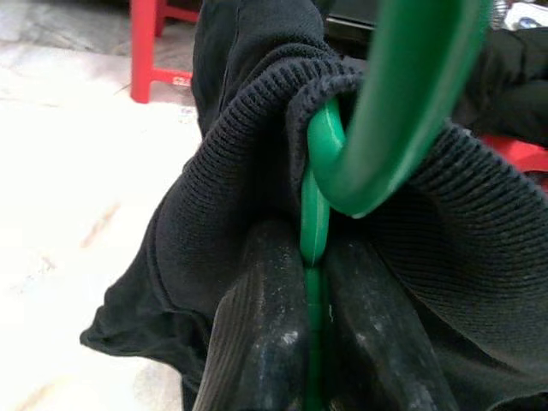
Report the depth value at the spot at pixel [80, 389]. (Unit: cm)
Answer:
I'd estimate 68.1 cm.
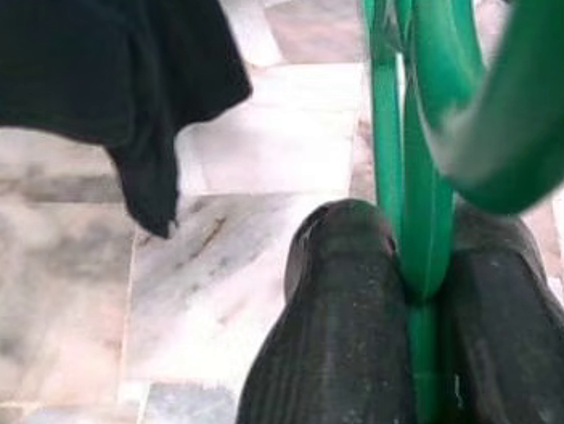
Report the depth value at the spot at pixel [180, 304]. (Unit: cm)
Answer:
I'd estimate 93.4 cm.
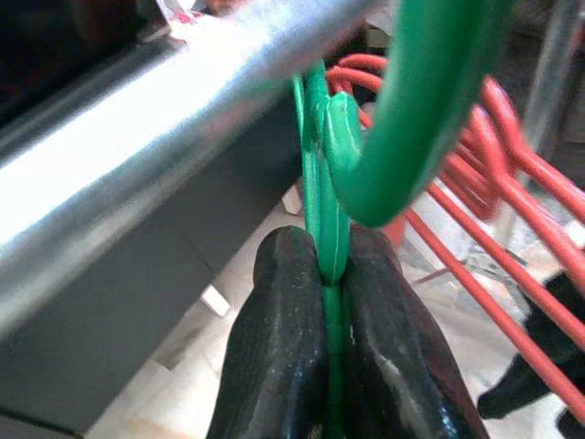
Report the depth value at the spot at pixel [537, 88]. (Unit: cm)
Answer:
I'd estimate 38.6 cm.
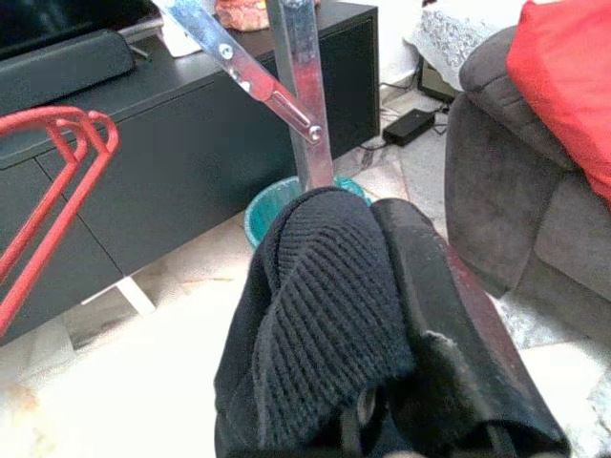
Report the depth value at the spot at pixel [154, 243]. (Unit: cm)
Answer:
I'd estimate 81.8 cm.
